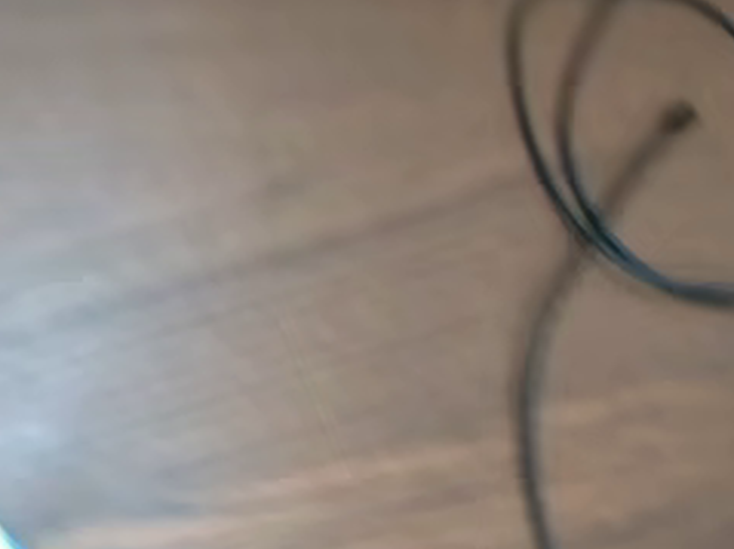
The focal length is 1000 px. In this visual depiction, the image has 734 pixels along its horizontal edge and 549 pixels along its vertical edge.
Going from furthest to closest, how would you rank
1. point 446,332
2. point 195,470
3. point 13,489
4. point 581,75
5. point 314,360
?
point 581,75 > point 446,332 > point 314,360 > point 195,470 > point 13,489

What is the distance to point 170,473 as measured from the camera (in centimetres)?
37.0

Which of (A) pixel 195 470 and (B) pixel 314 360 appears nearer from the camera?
(A) pixel 195 470

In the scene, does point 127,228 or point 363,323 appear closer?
point 127,228

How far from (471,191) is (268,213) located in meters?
0.104

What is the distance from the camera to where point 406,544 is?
410 millimetres

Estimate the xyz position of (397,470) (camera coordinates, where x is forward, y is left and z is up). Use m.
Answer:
(0.416, -0.011, -0.081)

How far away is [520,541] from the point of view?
43.6 centimetres

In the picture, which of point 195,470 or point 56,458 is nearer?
point 56,458

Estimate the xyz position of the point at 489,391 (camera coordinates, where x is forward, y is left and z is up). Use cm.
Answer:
(44.7, -5.3, -5.1)

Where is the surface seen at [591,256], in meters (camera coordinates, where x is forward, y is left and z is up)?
(0.493, -0.107, 0.009)

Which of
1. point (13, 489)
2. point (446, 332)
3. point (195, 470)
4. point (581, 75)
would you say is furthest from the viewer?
point (581, 75)

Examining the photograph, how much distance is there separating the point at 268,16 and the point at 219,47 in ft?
0.100

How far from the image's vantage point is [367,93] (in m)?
0.453

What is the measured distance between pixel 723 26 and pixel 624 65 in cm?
8.8

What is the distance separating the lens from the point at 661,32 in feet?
1.824

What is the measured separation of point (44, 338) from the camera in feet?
1.179

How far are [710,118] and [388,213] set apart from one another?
21.9cm

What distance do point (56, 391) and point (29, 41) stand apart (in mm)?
139

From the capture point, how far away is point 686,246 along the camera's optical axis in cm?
52.5

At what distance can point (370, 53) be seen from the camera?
0.460 meters

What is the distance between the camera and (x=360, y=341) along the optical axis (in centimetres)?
42.2

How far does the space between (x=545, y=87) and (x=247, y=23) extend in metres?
0.159
